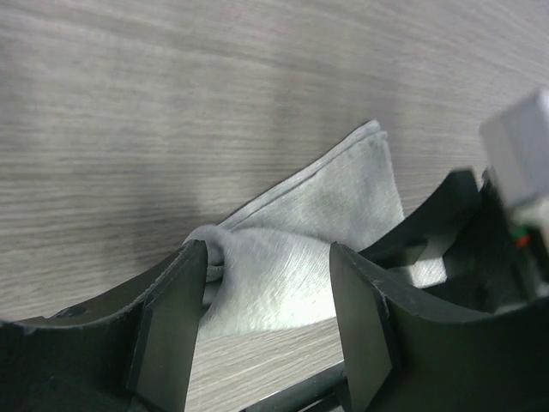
As for pixel (386,336) and pixel (286,36), the farther away is pixel (286,36).
Pixel (116,33) has a depth from the camera of 0.151 m.
Between pixel (291,211) and pixel (155,259), the lens is nearest to pixel (155,259).
Pixel (206,33) is at a depth of 0.175 m.
The direct distance between pixel (155,259) and pixel (116,33) works out to 0.109 m.
Pixel (257,81) appears at a camera distance of 0.197 m.
